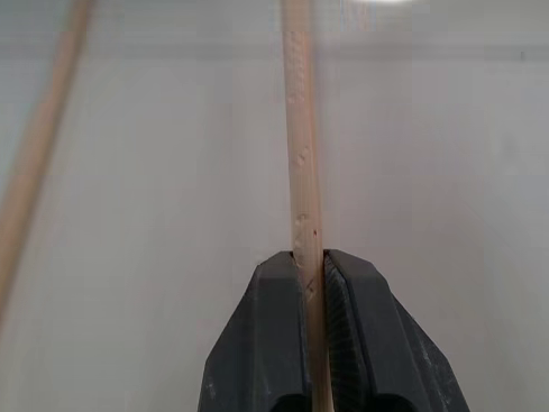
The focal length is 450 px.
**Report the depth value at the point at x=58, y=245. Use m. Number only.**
0.132

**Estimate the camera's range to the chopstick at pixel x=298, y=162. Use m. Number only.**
0.132

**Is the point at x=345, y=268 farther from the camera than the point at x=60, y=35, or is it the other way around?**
point at x=60, y=35

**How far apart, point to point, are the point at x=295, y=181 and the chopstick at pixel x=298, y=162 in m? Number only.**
0.007

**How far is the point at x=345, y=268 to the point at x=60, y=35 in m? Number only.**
0.165

